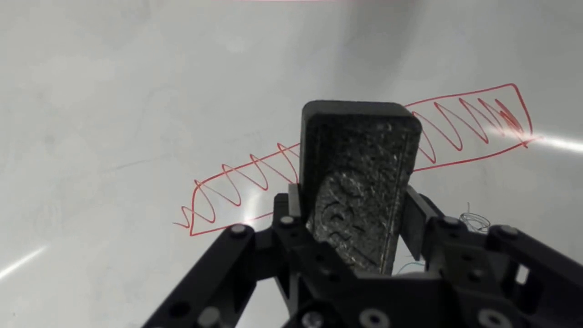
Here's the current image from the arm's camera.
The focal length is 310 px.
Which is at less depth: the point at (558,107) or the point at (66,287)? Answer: the point at (558,107)
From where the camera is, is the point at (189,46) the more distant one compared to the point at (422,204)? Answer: yes
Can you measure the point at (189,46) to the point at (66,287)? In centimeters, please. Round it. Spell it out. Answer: thirty centimetres
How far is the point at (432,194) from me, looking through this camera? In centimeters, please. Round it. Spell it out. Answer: thirty-three centimetres
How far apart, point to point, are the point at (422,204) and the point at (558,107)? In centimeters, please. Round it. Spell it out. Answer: twenty-seven centimetres
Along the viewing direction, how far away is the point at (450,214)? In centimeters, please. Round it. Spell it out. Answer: thirty-three centimetres
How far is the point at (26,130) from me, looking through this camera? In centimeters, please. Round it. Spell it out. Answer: thirty-one centimetres
